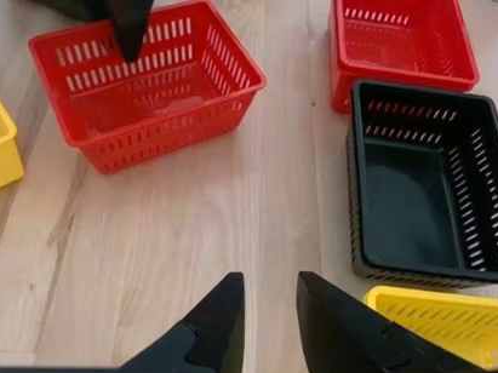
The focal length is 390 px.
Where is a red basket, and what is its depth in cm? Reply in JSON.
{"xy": [398, 40], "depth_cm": 40.6}
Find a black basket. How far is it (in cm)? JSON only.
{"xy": [441, 230], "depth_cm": 30.7}
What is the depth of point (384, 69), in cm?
30.7
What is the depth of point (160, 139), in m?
0.300
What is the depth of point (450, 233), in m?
0.306
